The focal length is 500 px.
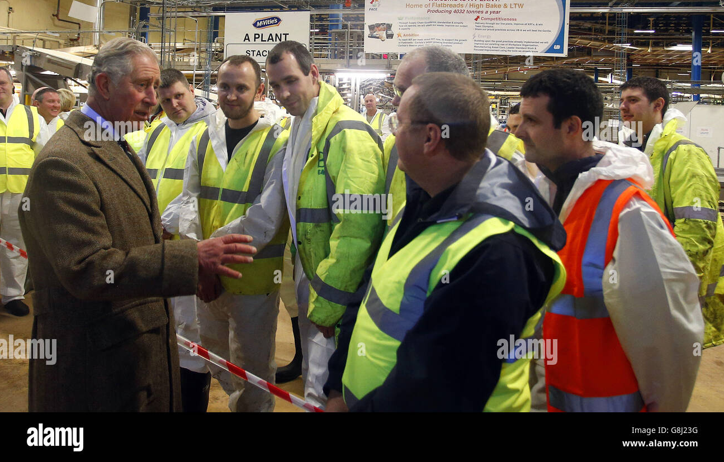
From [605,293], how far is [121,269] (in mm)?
1494

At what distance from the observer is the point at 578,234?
5.35 ft

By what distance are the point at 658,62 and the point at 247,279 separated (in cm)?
1922

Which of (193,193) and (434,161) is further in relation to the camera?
(193,193)

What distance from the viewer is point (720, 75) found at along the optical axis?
18239 millimetres

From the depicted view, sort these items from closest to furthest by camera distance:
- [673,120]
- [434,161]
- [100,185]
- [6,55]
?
[434,161]
[100,185]
[673,120]
[6,55]

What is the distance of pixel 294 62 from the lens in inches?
98.1

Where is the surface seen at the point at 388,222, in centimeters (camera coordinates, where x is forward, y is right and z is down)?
(219, 12, -4)

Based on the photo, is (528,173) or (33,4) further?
(33,4)

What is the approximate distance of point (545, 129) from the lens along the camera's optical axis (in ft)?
5.95

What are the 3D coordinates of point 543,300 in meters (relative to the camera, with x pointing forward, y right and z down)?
(1.23, 0.45, 0.17)

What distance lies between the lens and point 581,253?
63.2 inches

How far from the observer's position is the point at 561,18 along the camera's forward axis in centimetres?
585

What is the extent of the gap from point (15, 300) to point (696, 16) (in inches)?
567

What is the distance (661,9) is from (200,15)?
24.3ft

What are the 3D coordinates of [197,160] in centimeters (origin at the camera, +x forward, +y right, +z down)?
(285, -94, -40)

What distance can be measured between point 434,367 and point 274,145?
192cm

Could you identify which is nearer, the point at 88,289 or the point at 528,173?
the point at 88,289

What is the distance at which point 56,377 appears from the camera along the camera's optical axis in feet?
5.22

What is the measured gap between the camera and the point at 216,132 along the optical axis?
9.38 ft

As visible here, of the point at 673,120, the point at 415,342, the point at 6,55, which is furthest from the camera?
the point at 6,55

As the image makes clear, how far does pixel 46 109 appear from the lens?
6197 millimetres

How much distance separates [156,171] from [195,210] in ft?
3.33
